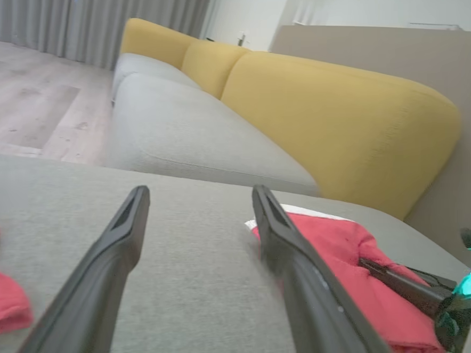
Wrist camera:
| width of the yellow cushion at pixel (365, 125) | 15.6 inches |
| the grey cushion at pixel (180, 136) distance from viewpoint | 25.4 inches |
